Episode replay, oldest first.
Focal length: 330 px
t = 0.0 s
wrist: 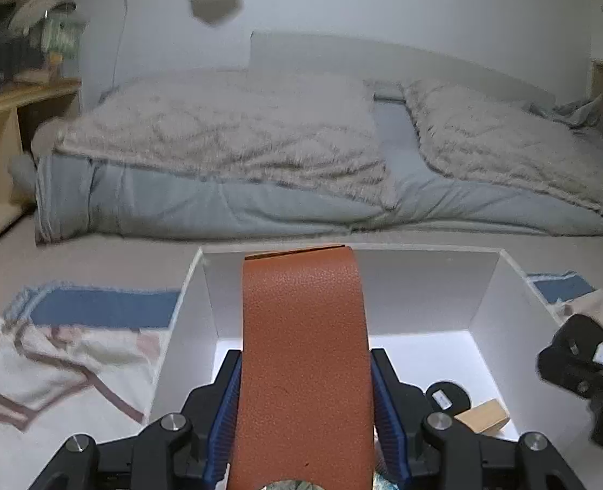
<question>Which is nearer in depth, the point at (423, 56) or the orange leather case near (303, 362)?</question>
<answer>orange leather case near (303, 362)</answer>
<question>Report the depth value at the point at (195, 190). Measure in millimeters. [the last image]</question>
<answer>571</answer>
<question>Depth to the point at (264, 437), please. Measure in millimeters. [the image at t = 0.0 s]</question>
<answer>86</answer>
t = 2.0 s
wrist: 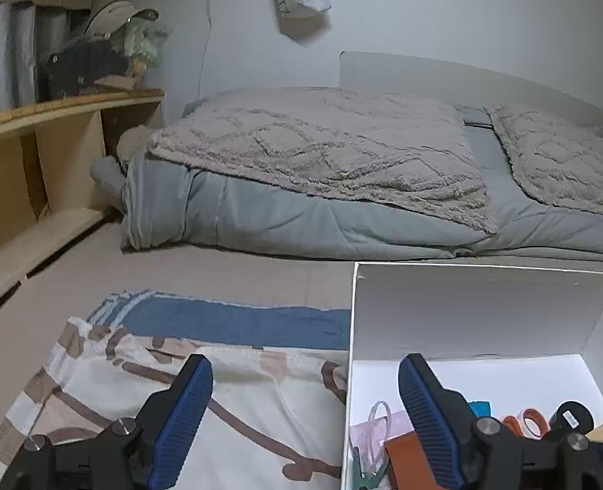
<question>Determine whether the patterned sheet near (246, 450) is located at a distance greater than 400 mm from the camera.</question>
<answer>no</answer>
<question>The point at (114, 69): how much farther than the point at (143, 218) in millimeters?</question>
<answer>159</answer>
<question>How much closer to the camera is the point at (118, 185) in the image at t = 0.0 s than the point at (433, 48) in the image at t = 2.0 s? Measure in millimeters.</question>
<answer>286</answer>
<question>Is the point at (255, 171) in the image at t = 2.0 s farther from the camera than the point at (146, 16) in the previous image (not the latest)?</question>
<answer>no</answer>
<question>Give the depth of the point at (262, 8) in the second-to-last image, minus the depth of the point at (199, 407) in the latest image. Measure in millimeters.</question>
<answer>695</answer>
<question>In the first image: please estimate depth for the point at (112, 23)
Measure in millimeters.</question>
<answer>736</answer>
